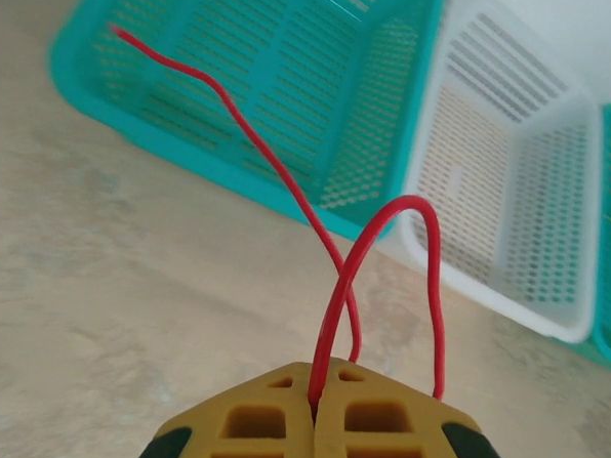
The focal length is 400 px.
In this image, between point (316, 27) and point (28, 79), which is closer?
point (28, 79)

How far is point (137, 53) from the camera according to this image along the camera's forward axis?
34.3 centimetres

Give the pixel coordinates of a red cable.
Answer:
(396,208)

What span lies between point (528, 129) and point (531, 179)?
85mm

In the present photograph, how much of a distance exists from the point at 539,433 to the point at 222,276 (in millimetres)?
450

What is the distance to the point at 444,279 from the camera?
1.110 ft

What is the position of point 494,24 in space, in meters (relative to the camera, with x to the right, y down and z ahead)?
(0.228, -0.247, 0.475)

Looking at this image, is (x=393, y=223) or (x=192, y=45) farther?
(x=192, y=45)

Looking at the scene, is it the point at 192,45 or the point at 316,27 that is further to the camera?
the point at 316,27

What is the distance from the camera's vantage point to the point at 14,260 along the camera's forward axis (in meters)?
0.295

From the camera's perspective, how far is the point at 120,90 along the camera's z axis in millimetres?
332

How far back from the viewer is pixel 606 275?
619 millimetres

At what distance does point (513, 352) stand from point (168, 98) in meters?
0.499

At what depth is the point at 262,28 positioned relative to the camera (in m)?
0.430

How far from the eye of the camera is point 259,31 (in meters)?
0.427

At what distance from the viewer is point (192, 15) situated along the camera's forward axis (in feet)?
1.293

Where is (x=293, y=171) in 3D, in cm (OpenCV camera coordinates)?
(-1.2, -5.8, 40.9)

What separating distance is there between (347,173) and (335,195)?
24 millimetres
